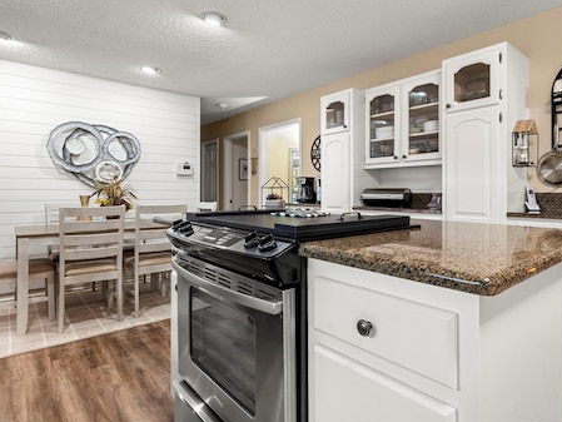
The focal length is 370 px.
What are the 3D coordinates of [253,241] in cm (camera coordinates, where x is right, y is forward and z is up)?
(-7, 103, -8)

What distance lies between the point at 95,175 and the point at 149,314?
198 centimetres

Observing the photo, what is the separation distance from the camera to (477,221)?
2.60 meters

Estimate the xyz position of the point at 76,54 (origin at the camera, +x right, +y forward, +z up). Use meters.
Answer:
(-1.97, 3.73, 1.52)

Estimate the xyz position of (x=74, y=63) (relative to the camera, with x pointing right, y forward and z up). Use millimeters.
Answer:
(-2120, 3976, 1532)

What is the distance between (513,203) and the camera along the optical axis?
2.55 m

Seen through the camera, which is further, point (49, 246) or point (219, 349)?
point (49, 246)

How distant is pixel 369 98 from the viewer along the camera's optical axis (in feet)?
11.8

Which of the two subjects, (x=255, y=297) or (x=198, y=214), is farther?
(x=198, y=214)

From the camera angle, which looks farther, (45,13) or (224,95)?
(224,95)

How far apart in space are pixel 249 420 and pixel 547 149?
2.71m

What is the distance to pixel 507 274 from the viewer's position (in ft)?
2.05

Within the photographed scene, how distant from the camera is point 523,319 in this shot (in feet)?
2.73

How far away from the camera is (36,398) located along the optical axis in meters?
2.04

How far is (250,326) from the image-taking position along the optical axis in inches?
45.1

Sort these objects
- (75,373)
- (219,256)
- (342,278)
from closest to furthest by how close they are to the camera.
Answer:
(342,278), (219,256), (75,373)

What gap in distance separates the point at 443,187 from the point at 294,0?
70.9 inches

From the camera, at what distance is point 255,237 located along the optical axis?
1.04 m

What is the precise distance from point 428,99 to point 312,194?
6.19ft

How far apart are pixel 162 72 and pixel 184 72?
0.25 meters

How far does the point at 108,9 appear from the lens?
281cm

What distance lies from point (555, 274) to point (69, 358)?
2.73m

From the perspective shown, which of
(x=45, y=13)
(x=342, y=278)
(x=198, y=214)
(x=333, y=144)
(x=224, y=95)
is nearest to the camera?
(x=342, y=278)
